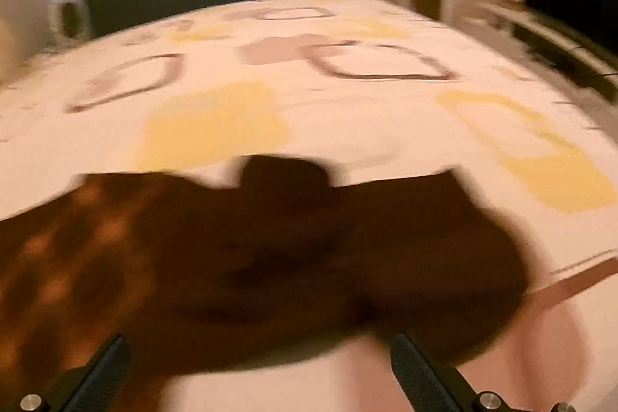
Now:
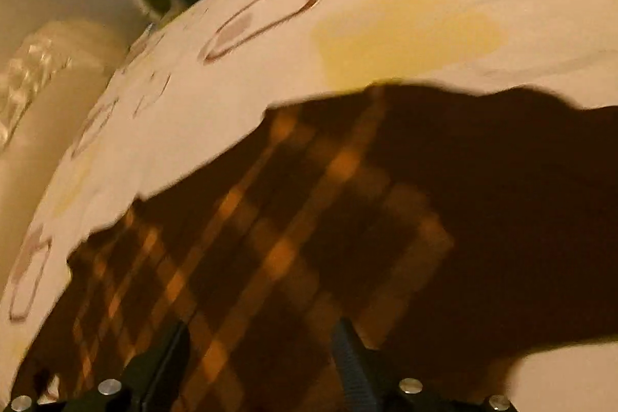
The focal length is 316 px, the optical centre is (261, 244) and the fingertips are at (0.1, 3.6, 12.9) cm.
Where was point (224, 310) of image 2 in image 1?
[17, 323]
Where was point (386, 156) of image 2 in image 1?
[142, 227]
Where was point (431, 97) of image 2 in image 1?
[189, 188]
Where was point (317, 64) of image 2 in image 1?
[140, 141]
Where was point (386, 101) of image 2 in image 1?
[159, 186]
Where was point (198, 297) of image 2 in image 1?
[8, 312]
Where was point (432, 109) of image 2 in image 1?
[184, 196]
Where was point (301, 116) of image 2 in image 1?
[104, 185]
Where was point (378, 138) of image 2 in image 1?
[143, 213]
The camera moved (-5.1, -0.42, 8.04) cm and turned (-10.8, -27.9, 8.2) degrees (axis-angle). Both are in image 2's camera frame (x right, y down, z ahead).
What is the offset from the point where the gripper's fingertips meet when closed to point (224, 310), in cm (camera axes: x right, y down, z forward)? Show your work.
Match in image 1: (17, 323)
Lens distortion: too large to triangulate
Depth ≈ 19.5 cm
Right of the camera = (x − centre x) × depth ÷ focal length = (224 − 261) × 19.5 ÷ 316 = -2.3 cm
Down from the camera = (y − centre y) × depth ÷ focal length = (310 − 244) × 19.5 ÷ 316 = 4.1 cm
Offset = (right, down, depth) − fingertips = (-2.3, 4.1, 19.5) − (0.1, 3.6, 12.9) = (-2.4, 0.5, 6.6) cm
Between the fingers? no
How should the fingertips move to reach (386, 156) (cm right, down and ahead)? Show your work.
Match in image 1: (142, 227)
Lens distortion: too large to triangulate
Depth ≈ 17.2 cm
Right of the camera ≈ 7.4 cm
Down from the camera ≈ -5.2 cm
Offset = (right, down, depth) − fingertips = (7.4, -5.2, 17.2) − (0.1, 3.6, 12.9) = (7.3, -8.8, 4.3) cm
Between the fingers? no
